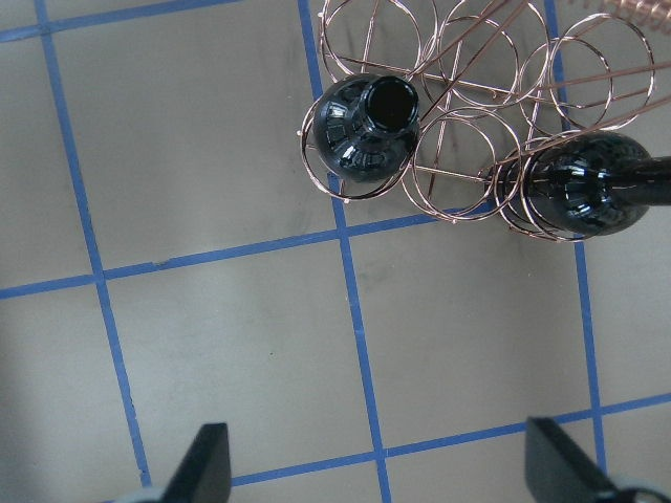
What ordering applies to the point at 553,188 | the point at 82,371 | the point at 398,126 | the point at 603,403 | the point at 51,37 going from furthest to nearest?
the point at 603,403
the point at 82,371
the point at 51,37
the point at 553,188
the point at 398,126

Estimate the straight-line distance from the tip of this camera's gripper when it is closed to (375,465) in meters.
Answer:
0.396

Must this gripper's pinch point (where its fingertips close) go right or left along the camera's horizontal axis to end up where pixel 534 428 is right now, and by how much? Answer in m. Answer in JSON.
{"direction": "right", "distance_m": 0.044}

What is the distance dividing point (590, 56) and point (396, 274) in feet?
0.939

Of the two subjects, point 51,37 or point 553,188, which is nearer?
point 553,188

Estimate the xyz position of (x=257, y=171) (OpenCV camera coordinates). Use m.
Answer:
(-0.078, -0.078, 0.475)

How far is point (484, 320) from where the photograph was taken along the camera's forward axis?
19.82 inches

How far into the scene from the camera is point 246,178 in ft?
1.559

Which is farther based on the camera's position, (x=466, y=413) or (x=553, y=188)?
(x=466, y=413)

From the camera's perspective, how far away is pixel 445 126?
0.478 meters

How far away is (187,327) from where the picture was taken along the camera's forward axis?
0.490 meters

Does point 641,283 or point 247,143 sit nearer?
point 247,143

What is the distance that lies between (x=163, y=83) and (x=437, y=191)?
0.930 feet

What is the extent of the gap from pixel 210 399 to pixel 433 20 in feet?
1.429

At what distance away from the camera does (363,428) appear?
1.677 feet

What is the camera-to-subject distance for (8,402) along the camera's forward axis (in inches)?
19.29

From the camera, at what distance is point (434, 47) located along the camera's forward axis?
46.0 centimetres

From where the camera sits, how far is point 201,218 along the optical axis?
0.477 metres

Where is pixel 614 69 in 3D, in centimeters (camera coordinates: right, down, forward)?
(27.4, -18.0, 48.0)

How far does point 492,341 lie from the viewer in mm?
507

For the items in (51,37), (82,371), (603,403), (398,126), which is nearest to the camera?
(398,126)

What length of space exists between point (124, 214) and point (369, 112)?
0.334 m

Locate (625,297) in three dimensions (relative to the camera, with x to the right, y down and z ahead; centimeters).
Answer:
(30.0, 4.8, 50.8)

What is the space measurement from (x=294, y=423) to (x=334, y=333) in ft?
0.344

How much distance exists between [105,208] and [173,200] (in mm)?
66

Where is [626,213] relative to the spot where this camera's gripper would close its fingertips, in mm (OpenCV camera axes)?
(172, -82, 149)

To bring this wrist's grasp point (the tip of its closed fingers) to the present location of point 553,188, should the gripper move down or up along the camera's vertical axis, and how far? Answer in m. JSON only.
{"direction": "up", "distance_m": 0.102}
